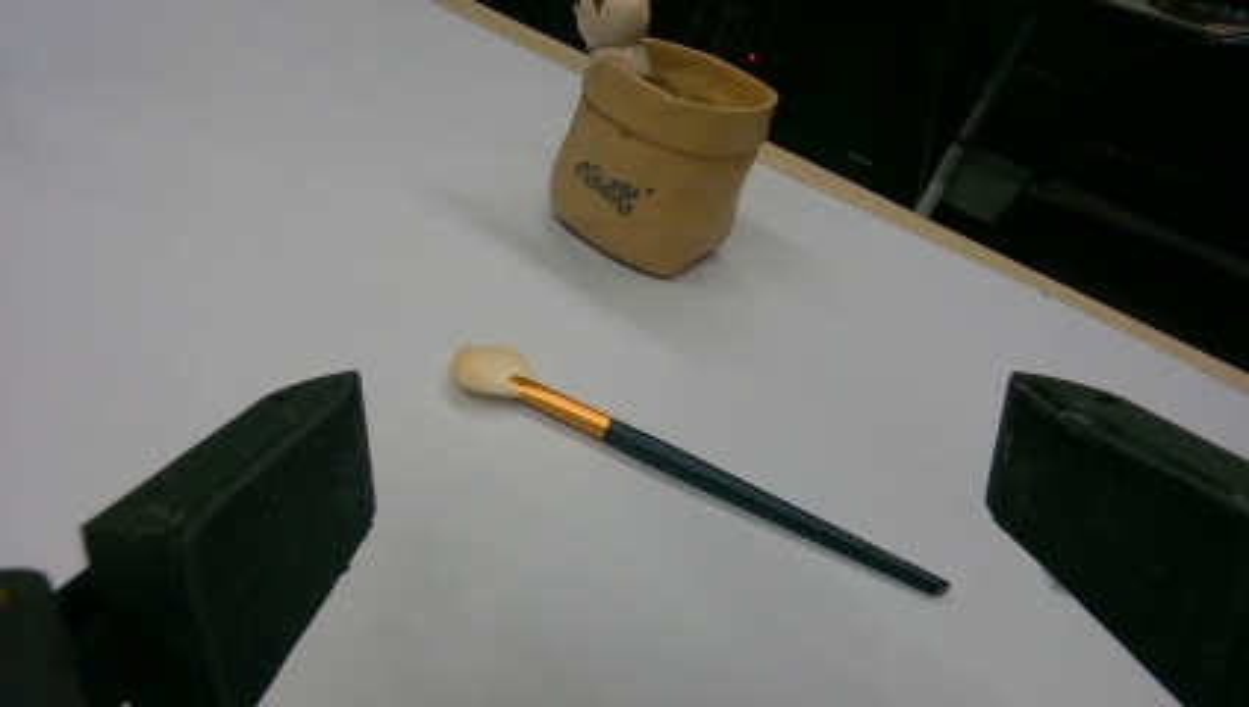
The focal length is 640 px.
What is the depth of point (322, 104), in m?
0.342
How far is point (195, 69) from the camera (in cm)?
34.1
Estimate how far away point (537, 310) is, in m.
0.245
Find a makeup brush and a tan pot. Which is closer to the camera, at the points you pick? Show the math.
Makeup brush: at (487, 366), depth ≈ 20.2 cm
Tan pot: at (664, 136), depth ≈ 23.9 cm
Depths: 20.2 < 23.9
Answer: makeup brush
